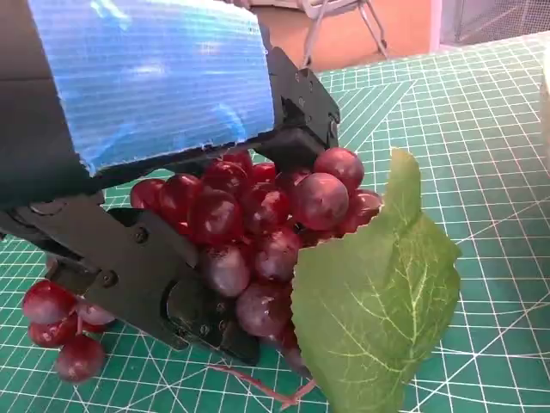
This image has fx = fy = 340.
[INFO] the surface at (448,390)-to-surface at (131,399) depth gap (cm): 3
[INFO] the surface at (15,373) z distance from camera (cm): 16
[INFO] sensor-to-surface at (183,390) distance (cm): 13
